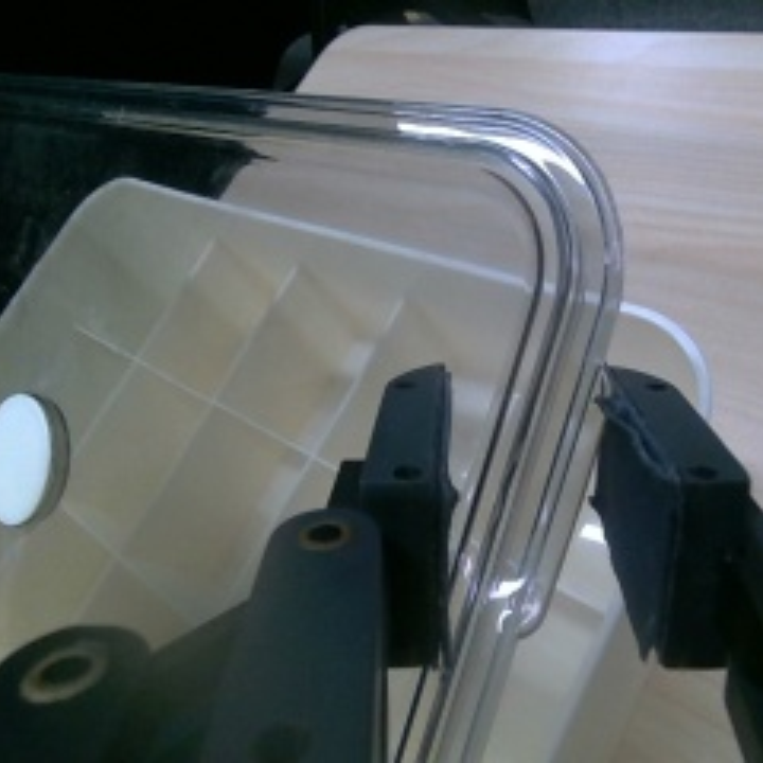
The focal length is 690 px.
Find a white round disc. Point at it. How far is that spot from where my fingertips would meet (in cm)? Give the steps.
Where the fingertips would meet: at (517, 419), depth ≈ 11.2 cm
White round disc: at (27, 430), depth ≈ 28.5 cm
Forward = object depth - fingertip depth = 28.5 - 11.2 = 17.3 cm
Right of the fingertips ≈ -19.0 cm
Down from the fingertips ≈ 1.5 cm
Straight-line distance = √(forward² + right² + down²) = √(17.3² + (-19.0)² + 1.5²) = 25.7 cm
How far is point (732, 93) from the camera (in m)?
0.281
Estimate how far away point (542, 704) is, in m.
0.209
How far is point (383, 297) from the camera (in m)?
0.239
